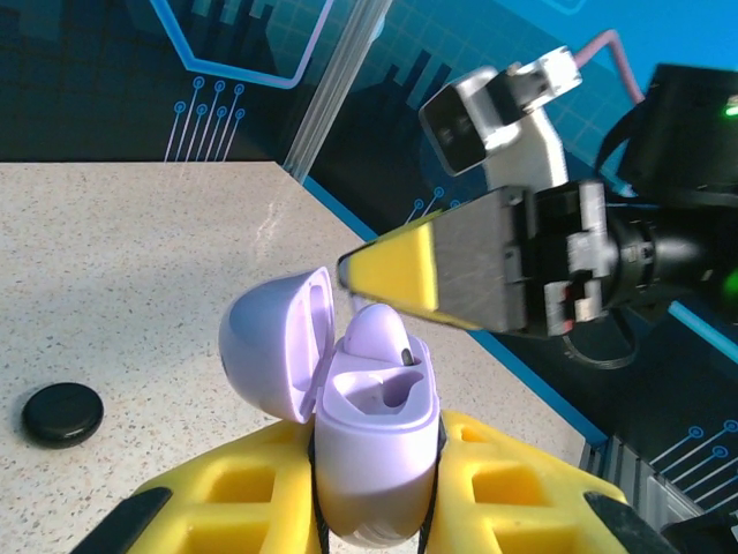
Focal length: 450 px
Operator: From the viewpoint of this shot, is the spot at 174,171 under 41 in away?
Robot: Yes
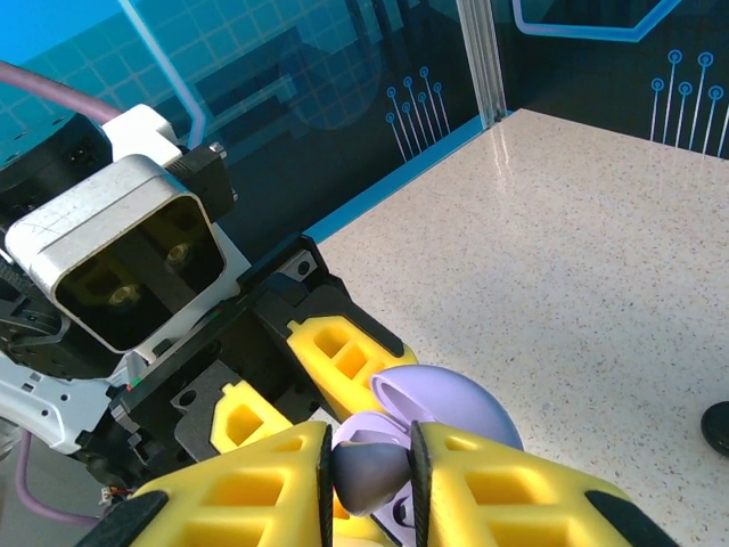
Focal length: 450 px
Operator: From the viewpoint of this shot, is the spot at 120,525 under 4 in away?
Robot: Yes
